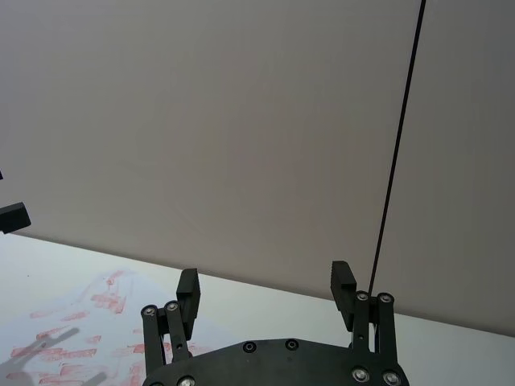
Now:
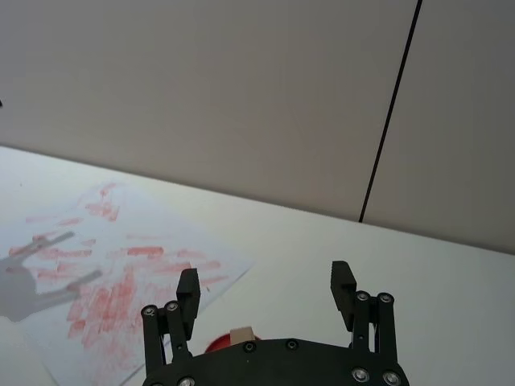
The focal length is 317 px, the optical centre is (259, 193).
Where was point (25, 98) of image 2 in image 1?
[40, 189]
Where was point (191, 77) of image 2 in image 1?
[199, 171]
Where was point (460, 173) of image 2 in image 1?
[461, 257]
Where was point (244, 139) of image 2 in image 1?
[249, 227]
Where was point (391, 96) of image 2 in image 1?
[386, 187]
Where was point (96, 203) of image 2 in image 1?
[103, 294]
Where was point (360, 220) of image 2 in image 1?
hidden
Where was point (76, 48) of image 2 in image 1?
[94, 146]
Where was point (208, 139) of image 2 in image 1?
[214, 227]
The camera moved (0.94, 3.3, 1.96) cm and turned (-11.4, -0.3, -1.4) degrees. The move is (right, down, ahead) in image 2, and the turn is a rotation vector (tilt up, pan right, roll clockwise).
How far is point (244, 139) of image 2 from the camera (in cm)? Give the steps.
Same point in image 1: (249, 227)
Lens distortion: small
With the camera's turn undone = (249, 227) rotated by (11.4, 0.3, 1.4) degrees = (251, 163)
Parallax in y = 163 - 139 = 24 px
Pixels from centre = 163 - 193 = -30 px
Depth = (focal length * move down - pixels from centre * move ahead) / parallax = (317 * 3.3 - (-30) * 1.96) / 24 = (1046.1 - (-58.8)) / 24 = 1104.9 / 24 = 46.0 cm
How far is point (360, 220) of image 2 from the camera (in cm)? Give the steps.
Same point in image 1: hidden, so can't triangulate
Depth by eye ≈ 47.2 cm
